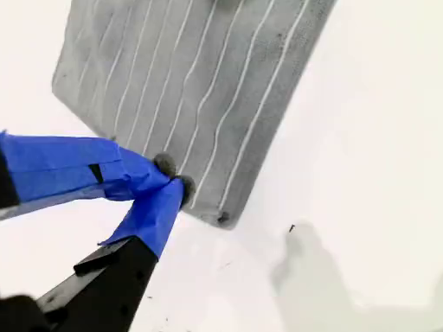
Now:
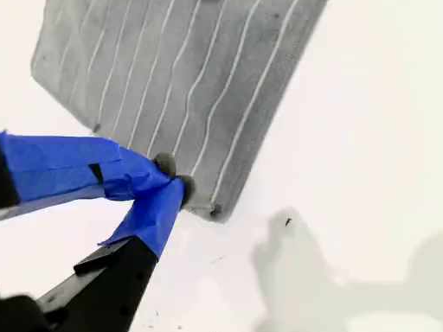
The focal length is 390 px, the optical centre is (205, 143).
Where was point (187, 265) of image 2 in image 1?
[196, 272]
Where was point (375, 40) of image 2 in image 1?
[370, 57]
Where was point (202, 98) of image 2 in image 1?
[211, 111]
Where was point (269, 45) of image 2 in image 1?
[273, 62]
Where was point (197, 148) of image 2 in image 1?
[206, 158]
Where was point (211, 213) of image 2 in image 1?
[219, 220]
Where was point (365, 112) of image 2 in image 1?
[362, 124]
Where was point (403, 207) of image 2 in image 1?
[399, 214]
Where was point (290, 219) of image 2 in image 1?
[294, 225]
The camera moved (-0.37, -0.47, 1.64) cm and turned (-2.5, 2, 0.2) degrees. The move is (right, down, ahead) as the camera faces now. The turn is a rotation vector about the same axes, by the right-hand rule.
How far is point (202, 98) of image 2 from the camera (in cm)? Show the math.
Match in image 1: (211, 111)
Lens distortion: small
With the camera's turn undone = (211, 111) rotated by (2.5, -2, -0.2) degrees = (197, 94)
Shift in x = 197 - 202 = -5 px, too small to triangulate
Depth: about 27.1 cm
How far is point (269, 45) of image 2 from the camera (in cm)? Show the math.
Match in image 1: (273, 62)
Lens distortion: small
With the camera's turn undone = (273, 62) rotated by (2.5, -2, -0.2) degrees = (259, 44)
Shift in x = 259 - 269 = -10 px
Pixels from centre = 259 - 205 = 54 px
Depth = (focal length * move right - pixels from centre * move ahead) / shift = (390 * (-0.37) - 54 * 1.64) / (-10) = (-144.3 - 88.56) / (-10) = -232.86 / (-10) = 23.3 cm
